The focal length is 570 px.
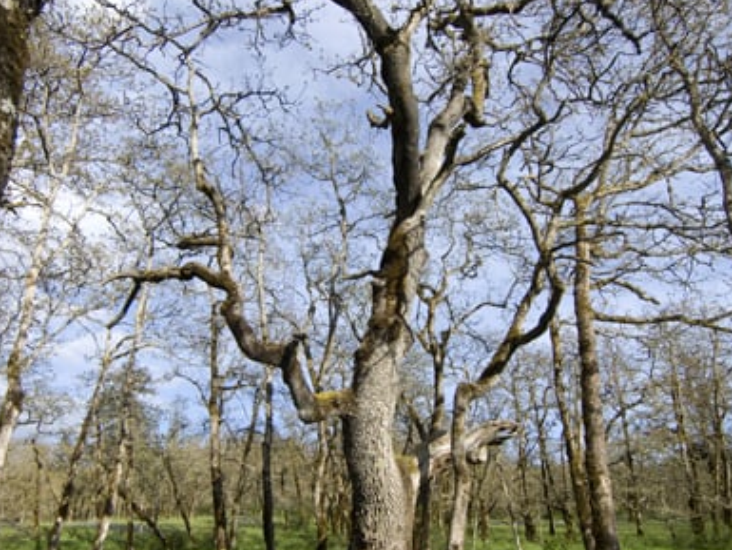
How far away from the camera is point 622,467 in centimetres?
4317

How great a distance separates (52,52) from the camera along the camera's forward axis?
1141cm

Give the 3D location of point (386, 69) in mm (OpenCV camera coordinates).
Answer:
(262, -2914, 8444)

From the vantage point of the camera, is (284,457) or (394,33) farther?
(284,457)

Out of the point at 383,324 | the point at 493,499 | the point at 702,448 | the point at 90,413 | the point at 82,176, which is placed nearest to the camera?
the point at 383,324

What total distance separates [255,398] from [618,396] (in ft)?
57.3

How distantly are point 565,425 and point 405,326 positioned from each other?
21.4 ft

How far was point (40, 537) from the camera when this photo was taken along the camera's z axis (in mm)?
27893

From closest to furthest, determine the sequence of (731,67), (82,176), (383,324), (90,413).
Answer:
(731,67) < (383,324) < (82,176) < (90,413)

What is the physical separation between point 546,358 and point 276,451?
22.6 meters

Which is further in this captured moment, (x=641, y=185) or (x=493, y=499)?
(x=493, y=499)

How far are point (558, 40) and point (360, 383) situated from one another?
5.81 metres

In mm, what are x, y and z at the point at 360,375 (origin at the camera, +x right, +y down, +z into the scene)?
(-100, 1427, 7834)

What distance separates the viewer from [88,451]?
27698 mm

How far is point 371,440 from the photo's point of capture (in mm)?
7430

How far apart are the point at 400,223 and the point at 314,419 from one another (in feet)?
10.1

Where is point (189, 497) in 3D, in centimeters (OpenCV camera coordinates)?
(-1407, 1772, 4259)

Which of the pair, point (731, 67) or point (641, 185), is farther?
point (641, 185)

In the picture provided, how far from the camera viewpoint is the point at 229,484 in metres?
46.9

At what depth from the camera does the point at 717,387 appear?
24.7 metres

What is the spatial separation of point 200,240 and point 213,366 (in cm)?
1034

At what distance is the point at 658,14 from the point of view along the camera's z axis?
6.60 meters

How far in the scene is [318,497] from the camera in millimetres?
15593
